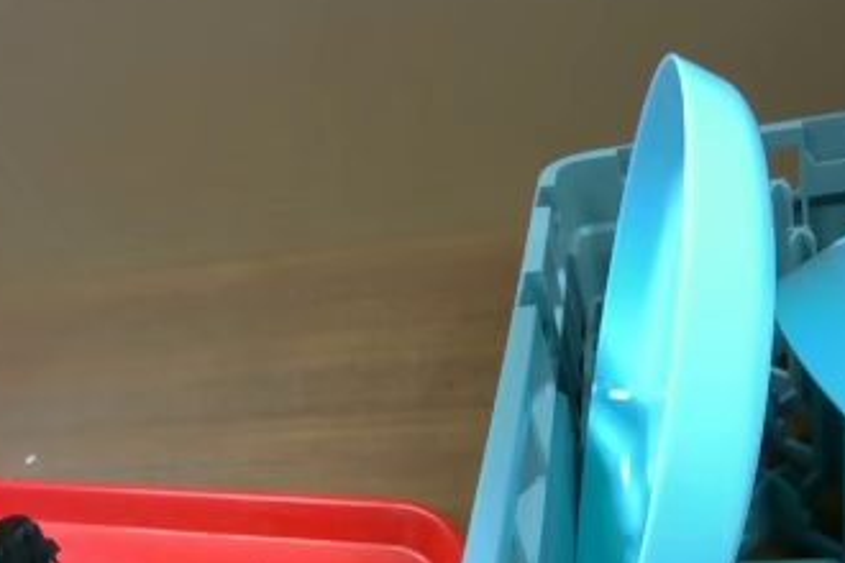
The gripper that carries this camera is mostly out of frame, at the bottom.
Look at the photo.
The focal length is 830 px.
Q: How far are the fingers' ends from the pale blue plate at (684, 356)?
A) 8.4 centimetres
B) 15.6 centimetres
A: A)
